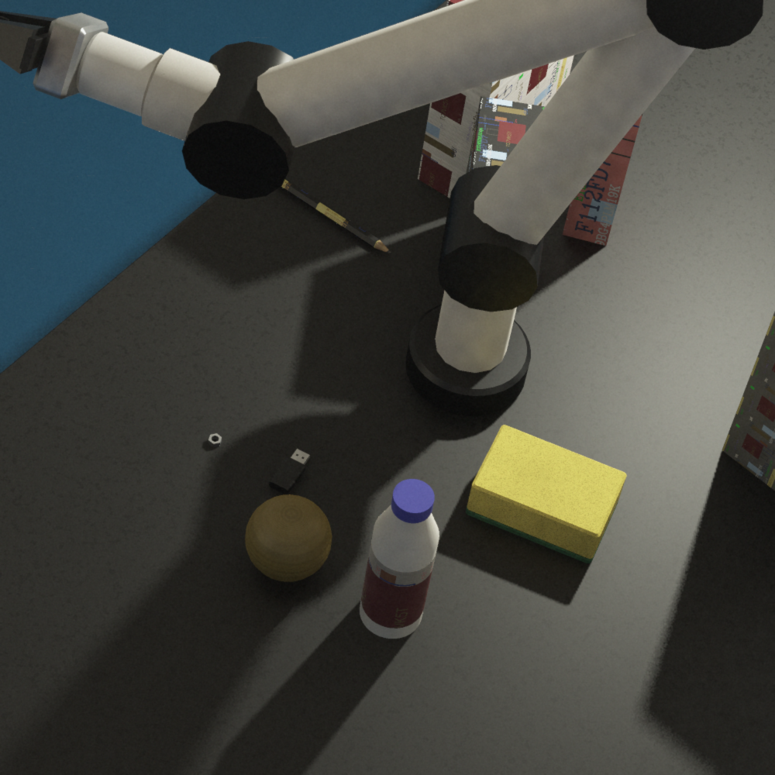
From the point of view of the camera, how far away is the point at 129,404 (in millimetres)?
1743

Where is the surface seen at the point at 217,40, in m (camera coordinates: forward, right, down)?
(3.007, -0.240, -0.490)

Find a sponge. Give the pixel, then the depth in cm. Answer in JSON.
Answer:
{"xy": [545, 494], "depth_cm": 168.2}

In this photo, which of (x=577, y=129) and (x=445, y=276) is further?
(x=445, y=276)

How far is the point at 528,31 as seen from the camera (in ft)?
4.774

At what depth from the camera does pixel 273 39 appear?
3.021 metres

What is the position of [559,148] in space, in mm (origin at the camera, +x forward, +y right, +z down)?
(1553, 125, -174)

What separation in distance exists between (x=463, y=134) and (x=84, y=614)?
1.810ft

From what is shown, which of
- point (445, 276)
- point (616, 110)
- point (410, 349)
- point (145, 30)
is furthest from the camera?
point (145, 30)

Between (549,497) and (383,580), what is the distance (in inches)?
6.96

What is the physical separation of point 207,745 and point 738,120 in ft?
2.768

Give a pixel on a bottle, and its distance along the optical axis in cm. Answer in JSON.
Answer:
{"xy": [400, 562], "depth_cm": 154.9}

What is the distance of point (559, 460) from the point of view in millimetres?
1704

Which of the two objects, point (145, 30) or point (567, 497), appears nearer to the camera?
point (567, 497)

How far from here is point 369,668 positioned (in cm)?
161.2

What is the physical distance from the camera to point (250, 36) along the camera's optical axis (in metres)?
3.019

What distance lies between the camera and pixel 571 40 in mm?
1455

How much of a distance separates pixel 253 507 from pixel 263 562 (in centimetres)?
8.8

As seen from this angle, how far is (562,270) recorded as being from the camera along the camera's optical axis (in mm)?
1887
